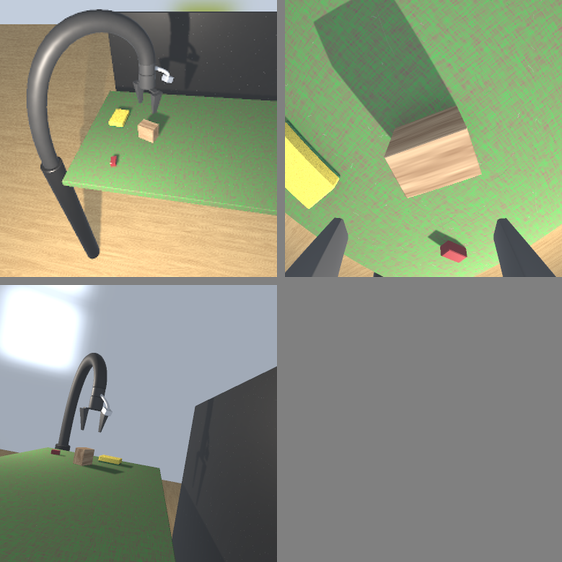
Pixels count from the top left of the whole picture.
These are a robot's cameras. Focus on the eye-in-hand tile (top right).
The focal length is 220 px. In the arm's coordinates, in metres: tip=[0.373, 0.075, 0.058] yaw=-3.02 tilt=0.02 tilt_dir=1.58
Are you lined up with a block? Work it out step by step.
Block: at (432, 153)
Going straight down, the gripper lands at: (422, 160)
Error right in the image ≈ 0.008 m
Error up in the image ≈ 0.008 m
Image right, in the arm's axes = (cos(yaw), sin(yaw)) = (cos(-3.02), sin(-3.02)) = (-0.993, -0.121)
Image up, in the arm's axes = (-sin(yaw), cos(yaw)) = (0.121, -0.993)
Move = error right × image right + error up × image up = 0.008 × (-0.993, -0.121) + 0.008 × (0.121, -0.993) = (-0.007, -0.009) m
New position = tip + move = (0.373, 0.075) + (-0.007, -0.009) = (0.366, 0.066) m
Length of the move = √((-0.007)² + (-0.009)²) = 0.011 m
Lined up (within 0.02 m)? 0.011 < 0.02, so yes
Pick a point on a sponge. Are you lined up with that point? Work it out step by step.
Sponge: at (298, 165)
Going straight down, the gripper lands at: (422, 160)
Error right in the image ≈ -0.163 m
Error up in the image ≈ -0.033 m
Image right, in the arm's axes = (cos(yaw), sin(yaw)) = (cos(-3.02), sin(-3.02)) = (-0.993, -0.121)
Image up, in the arm's axes = (-sin(yaw), cos(yaw)) = (0.121, -0.993)
Move = error right × image right + error up × image up = -0.163 × (-0.993, -0.121) + (-0.033) × (0.121, -0.993) = (0.158, 0.052) m
New position = tip + move = (0.373, 0.075) + (0.158, 0.052) = (0.531, 0.127) m
Length of the move = √(0.158² + 0.052²) = 0.166 m
Lined up (within 0.02 m)? 0.166 ≥ 0.02, so no
